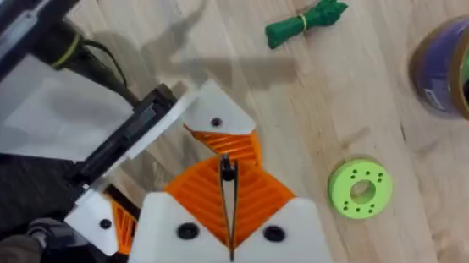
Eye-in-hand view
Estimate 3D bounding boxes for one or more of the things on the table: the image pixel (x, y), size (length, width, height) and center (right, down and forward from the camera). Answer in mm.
lime green disc: [360, 189]; [90, 86, 21]; [179, 81, 454] mm

